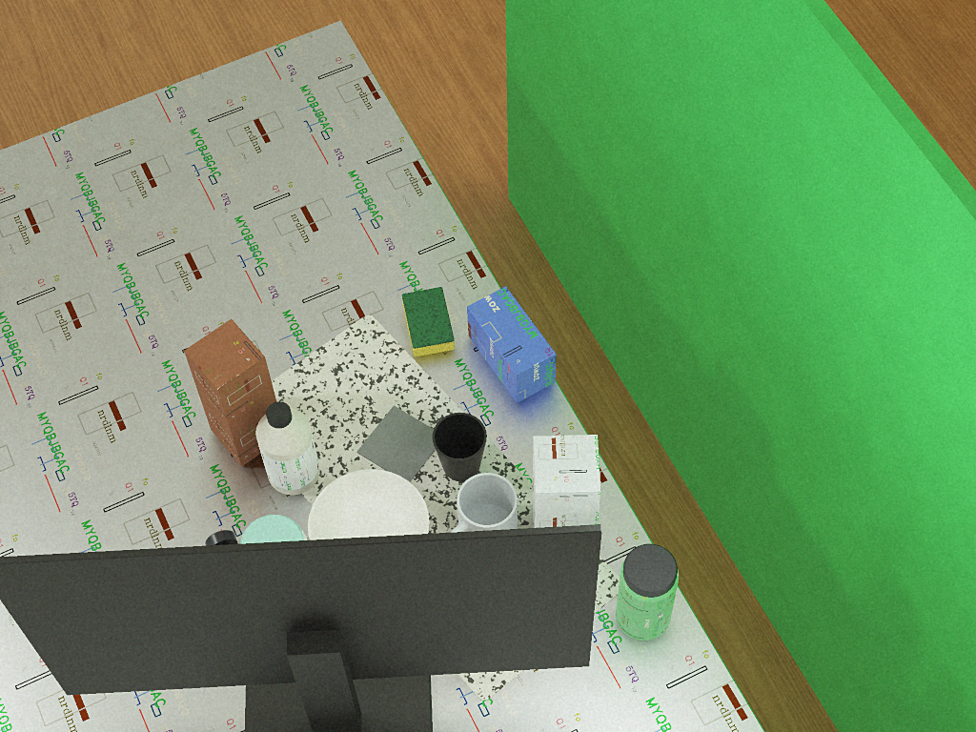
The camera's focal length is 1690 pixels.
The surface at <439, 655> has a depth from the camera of 184 cm.
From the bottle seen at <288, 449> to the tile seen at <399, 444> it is 18 cm.
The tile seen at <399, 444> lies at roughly 217 cm from the camera.
